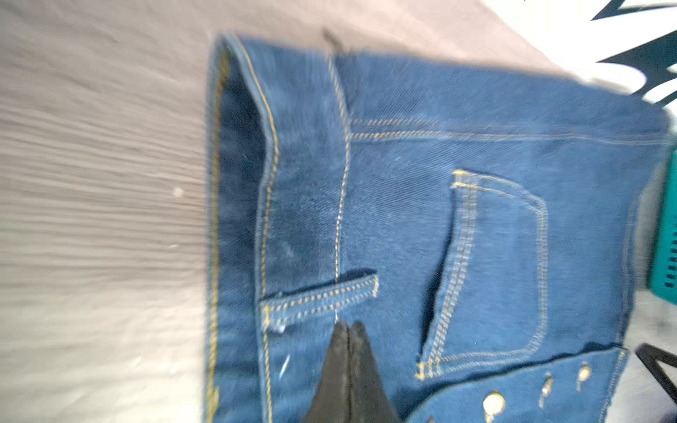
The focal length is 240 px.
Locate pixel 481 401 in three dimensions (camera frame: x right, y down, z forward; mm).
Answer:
(103, 137, 176)

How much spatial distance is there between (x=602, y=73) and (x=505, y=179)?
20.0cm

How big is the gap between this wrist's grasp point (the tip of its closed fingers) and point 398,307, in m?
0.055

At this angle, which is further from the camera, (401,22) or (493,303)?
(493,303)

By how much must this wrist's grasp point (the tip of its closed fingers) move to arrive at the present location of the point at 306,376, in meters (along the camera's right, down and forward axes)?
(-0.019, 0.034, 0.029)

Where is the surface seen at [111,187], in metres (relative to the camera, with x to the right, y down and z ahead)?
(-0.089, -0.006, 0.091)

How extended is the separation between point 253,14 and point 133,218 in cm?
9.6

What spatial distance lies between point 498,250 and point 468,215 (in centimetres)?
4.3

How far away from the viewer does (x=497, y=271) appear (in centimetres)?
17.2

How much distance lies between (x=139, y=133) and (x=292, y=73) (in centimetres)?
6.5

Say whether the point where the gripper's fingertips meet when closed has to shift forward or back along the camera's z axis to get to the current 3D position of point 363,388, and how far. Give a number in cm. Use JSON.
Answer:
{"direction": "back", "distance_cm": 3.3}

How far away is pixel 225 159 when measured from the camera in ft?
0.342

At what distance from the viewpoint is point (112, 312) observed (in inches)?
3.68

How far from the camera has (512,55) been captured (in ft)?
0.587

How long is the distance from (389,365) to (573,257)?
0.686ft

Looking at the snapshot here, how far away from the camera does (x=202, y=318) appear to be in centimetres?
10.7

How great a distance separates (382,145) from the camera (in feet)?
0.408

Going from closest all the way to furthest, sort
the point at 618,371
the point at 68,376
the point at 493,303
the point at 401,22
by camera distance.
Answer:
the point at 68,376 < the point at 401,22 < the point at 493,303 < the point at 618,371

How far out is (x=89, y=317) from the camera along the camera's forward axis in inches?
3.57

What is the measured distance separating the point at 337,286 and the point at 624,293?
0.376 m

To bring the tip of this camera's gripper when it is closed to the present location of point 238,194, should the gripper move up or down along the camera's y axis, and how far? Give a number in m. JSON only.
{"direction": "up", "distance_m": 0.055}

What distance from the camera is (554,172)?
198 mm

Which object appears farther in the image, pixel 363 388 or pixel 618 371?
pixel 618 371

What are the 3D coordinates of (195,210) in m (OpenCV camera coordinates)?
(-0.064, 0.002, 0.103)

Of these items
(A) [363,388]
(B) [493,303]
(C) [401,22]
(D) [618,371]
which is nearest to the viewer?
(A) [363,388]

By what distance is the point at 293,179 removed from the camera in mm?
108

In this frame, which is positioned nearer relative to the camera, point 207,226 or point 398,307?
point 207,226
